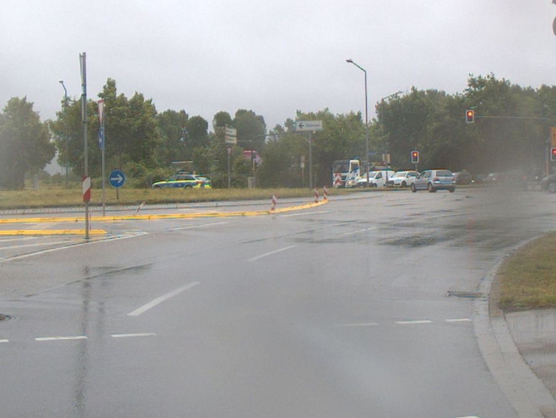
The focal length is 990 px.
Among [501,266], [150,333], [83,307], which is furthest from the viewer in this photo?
[83,307]

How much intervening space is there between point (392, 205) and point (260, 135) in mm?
13381

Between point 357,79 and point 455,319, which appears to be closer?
point 455,319

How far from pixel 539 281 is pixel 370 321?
3.42m

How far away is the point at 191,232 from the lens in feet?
73.4

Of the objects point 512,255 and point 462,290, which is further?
point 512,255

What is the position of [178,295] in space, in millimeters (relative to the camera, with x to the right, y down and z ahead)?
(-1195, 991, 11934)

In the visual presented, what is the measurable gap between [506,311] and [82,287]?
468 inches

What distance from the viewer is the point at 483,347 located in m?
8.76

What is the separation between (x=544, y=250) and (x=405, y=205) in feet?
56.6

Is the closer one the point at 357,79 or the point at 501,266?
the point at 501,266

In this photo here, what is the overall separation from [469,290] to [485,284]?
0.77 metres

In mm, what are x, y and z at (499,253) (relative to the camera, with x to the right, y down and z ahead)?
(3853, 730, 17419)

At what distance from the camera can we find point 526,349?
8.58 m

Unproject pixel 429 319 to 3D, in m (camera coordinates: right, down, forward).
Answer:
(1.55, 1.07, 10.26)

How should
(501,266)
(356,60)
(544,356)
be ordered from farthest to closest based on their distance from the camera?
(356,60)
(501,266)
(544,356)

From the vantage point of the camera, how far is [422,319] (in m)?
10.2

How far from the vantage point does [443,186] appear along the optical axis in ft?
211

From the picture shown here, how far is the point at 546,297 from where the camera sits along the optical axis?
11104mm

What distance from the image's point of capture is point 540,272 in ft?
44.0

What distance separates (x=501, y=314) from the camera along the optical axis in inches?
420

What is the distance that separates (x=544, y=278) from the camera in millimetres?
12724

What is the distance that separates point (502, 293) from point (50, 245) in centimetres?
1000
